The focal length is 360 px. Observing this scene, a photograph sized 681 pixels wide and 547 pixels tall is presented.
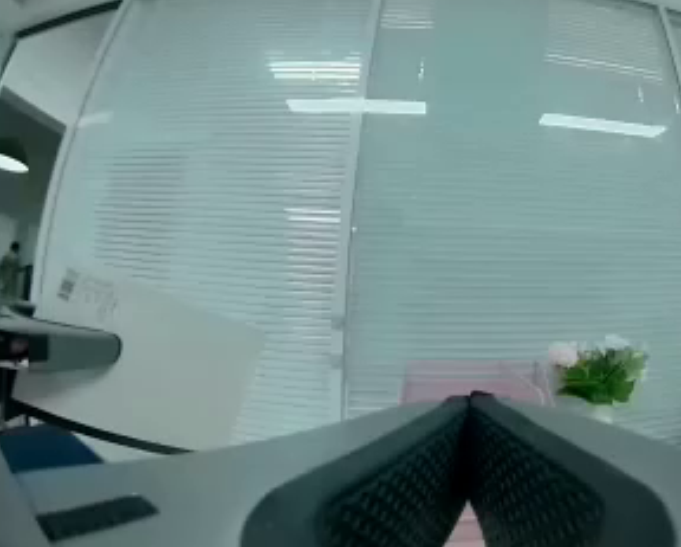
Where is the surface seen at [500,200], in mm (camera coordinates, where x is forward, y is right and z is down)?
(870, 417, -191)

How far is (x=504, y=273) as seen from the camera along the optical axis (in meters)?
0.852

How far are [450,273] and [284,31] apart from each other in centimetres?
96.2

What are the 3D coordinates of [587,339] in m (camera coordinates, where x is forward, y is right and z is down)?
(0.786, 0.622, 0.200)

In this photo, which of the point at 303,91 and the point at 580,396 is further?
the point at 303,91

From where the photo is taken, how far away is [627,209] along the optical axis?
0.777m

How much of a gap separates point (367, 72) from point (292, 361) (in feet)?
2.769

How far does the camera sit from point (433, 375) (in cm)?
83.9

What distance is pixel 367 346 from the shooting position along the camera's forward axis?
920mm

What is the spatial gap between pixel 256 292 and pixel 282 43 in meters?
0.788

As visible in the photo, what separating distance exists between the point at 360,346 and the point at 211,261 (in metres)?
0.472

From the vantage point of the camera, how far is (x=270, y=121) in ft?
3.441

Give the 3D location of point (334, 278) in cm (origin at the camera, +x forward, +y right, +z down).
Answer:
(95.4, -1.6, 1.2)

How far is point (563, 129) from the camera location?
840 millimetres

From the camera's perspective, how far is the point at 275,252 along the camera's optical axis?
3.284 ft

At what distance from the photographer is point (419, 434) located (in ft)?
0.330

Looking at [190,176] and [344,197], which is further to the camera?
[190,176]

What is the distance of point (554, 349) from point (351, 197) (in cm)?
64.3

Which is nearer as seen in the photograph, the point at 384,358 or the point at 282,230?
the point at 384,358

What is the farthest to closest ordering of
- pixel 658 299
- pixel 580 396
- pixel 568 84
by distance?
pixel 568 84
pixel 658 299
pixel 580 396

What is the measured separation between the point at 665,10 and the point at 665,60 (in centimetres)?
29.1

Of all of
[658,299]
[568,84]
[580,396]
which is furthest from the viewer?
[568,84]

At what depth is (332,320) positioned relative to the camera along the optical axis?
3.098 feet
